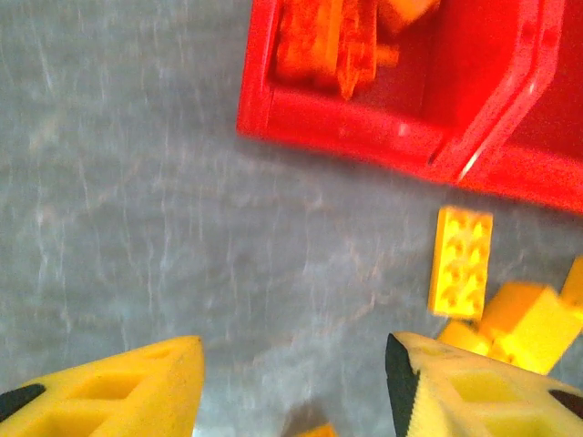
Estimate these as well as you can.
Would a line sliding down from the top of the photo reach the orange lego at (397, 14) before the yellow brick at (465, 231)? yes
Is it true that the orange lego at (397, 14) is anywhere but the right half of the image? no
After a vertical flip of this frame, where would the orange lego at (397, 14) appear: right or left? right
